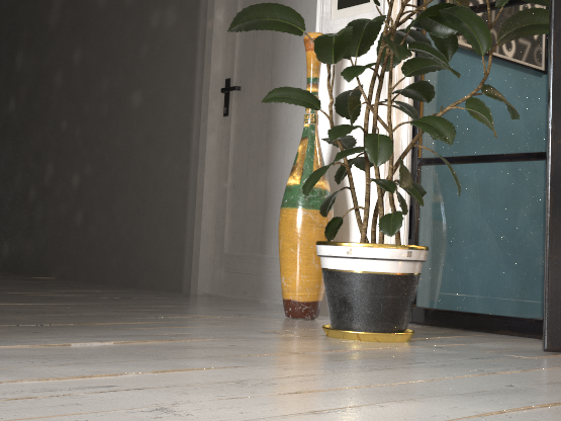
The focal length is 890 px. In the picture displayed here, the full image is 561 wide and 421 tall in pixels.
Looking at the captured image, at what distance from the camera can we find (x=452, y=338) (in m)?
2.99

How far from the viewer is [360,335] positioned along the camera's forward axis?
8.92 feet

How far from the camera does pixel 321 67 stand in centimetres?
379

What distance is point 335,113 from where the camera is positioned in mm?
3711

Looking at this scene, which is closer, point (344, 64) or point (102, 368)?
point (102, 368)

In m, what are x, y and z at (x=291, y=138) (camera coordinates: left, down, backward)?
(-0.06, -0.36, -4.46)

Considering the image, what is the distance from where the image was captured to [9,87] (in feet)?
21.7

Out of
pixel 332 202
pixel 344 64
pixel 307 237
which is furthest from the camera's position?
pixel 344 64

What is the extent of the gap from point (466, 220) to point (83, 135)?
3.13m

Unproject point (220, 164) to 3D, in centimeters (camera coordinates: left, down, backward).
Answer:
(32, -25, -484)

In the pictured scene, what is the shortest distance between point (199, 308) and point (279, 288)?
0.72 meters

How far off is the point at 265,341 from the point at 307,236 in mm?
879

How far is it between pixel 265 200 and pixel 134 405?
3118mm

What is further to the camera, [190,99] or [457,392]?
[190,99]

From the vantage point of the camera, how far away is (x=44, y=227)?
19.8 feet

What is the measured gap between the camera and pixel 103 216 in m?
5.49

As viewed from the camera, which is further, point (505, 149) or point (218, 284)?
point (218, 284)

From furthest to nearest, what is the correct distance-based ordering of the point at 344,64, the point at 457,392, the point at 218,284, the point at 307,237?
the point at 218,284 > the point at 344,64 > the point at 307,237 > the point at 457,392

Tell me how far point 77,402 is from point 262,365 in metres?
0.63

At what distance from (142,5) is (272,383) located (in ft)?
13.0

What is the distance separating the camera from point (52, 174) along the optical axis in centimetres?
602

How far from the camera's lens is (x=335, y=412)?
4.91 ft

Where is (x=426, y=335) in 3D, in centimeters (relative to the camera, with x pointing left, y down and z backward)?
(-49, 42, -304)
